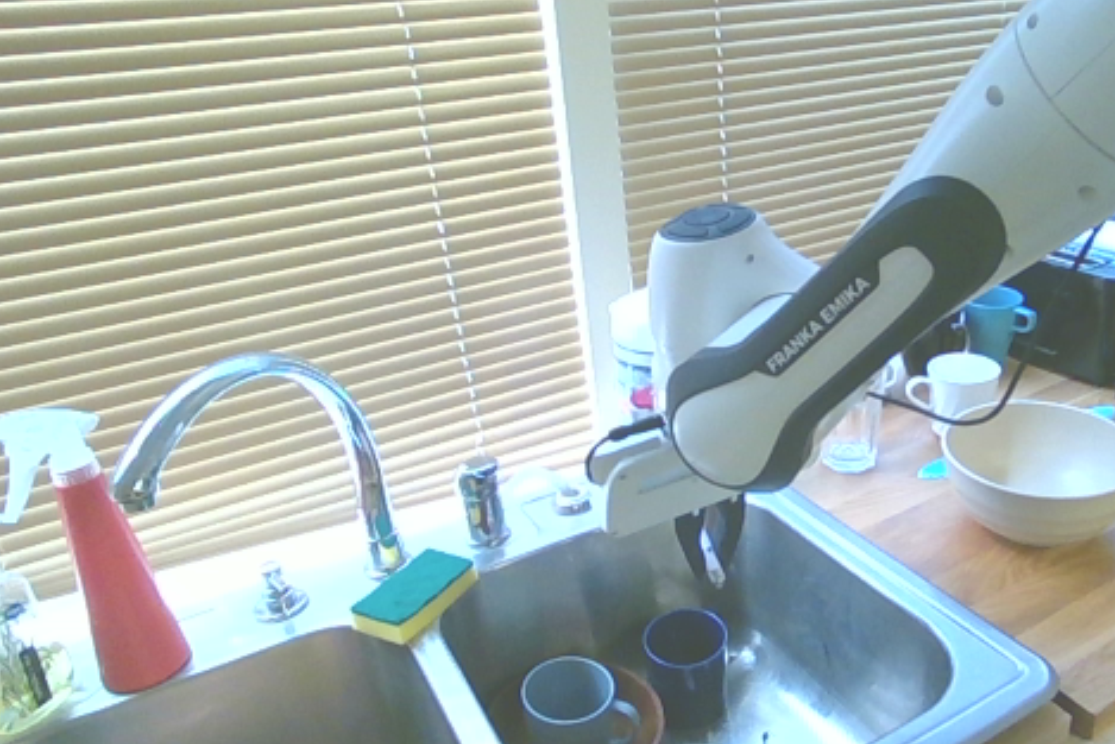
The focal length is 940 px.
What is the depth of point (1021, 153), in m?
0.438
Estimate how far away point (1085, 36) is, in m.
0.414
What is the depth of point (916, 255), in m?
0.460
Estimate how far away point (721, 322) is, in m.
0.648
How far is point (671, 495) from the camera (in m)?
0.752
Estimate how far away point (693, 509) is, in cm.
78.3
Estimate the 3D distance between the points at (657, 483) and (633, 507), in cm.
2.7
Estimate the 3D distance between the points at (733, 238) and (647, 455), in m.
0.191
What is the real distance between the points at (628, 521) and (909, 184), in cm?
38.8
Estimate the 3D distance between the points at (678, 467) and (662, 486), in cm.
2.0
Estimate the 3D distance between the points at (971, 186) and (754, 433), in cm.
18.7
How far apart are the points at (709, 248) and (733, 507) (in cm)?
27.2
